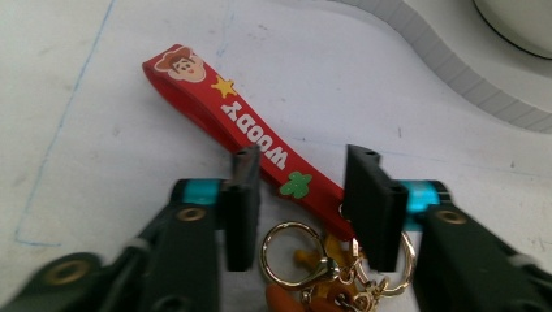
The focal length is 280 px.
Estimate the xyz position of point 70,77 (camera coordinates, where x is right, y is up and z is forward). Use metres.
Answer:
(-0.084, 0.032, 0.114)

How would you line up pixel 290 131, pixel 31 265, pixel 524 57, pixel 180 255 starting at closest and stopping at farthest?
pixel 180 255 → pixel 31 265 → pixel 290 131 → pixel 524 57

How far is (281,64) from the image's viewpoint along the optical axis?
139mm

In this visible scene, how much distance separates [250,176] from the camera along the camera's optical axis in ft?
0.247

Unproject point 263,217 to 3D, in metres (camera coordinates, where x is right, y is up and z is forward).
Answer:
(-0.005, -0.024, 0.109)

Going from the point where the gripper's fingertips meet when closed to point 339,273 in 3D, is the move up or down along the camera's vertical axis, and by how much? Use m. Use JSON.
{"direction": "down", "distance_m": 0.030}

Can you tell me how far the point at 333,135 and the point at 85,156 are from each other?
10.1cm

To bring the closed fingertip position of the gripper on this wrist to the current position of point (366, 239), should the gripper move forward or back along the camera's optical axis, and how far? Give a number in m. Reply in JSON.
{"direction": "back", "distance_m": 0.035}

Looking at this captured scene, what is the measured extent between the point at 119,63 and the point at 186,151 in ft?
0.167

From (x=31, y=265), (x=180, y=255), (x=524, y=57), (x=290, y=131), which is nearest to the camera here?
(x=180, y=255)

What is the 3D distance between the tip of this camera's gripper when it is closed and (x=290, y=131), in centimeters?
2.2

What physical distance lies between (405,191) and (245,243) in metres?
0.042

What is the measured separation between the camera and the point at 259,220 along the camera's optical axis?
10.8 cm

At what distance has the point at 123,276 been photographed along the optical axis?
0.180 feet

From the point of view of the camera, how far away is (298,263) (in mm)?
105

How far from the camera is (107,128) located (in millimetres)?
109

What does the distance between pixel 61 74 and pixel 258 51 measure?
3.33 inches

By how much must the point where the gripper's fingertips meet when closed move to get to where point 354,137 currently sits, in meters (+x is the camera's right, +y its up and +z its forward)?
(0.027, 0.016, 0.019)

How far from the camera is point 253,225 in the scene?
7.7 centimetres

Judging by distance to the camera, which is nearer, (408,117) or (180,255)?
(180,255)

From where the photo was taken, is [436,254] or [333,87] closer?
[436,254]

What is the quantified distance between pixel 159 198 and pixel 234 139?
0.038 metres

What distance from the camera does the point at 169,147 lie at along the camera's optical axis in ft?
0.366

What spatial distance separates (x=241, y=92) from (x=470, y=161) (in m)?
0.119

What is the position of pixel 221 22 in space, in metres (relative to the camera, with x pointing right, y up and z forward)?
(-0.027, 0.067, 0.142)

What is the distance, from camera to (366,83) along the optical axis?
147 mm
